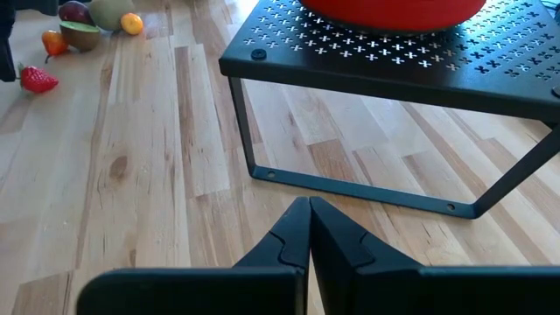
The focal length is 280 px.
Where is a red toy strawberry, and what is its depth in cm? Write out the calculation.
Pixel: (38, 82)
Edges: (33, 91), (40, 68)
Span in pixels = √((40 - 33)² + (91 - 68)²) = 24 px
Real span ≈ 3.1 cm
Depth = focal length × real span / span in pixels = 280 × 3.1 / 24 = 36.2 cm
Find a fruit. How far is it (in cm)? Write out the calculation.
Pixel: (80, 34)
Edges: (76, 47), (81, 23)
Span in pixels = √((81 - 76)² + (47 - 23)²) = 25 px
Real span ≈ 3.6 cm
Depth = focal length × real span / span in pixels = 280 × 3.6 / 25 = 40.3 cm
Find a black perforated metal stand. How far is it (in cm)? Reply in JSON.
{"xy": [545, 150], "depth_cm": 18.1}
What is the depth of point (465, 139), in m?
0.312
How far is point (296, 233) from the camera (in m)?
0.073
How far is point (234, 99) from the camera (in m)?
0.205
